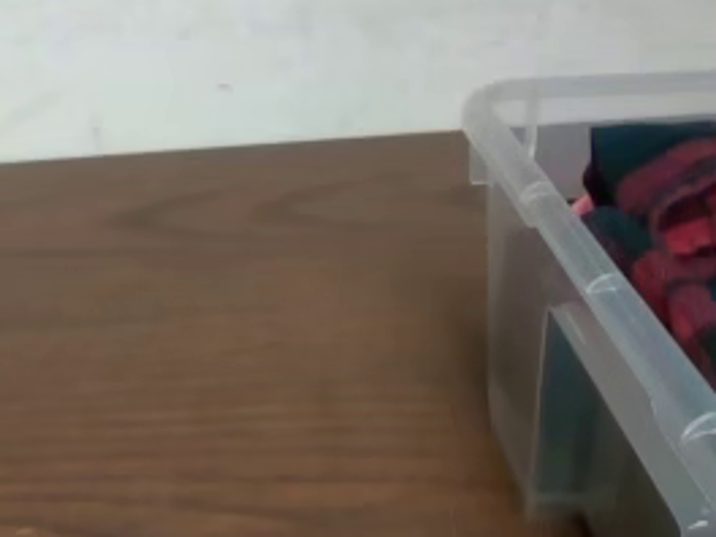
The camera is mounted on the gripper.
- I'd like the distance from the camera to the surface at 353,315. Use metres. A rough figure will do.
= 0.44
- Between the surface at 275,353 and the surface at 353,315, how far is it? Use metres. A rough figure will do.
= 0.05
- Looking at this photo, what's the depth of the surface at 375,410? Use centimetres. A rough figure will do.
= 38
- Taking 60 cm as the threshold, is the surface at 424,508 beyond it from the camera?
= no
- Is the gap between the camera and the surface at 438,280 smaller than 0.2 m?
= no
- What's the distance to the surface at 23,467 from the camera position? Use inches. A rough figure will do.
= 13
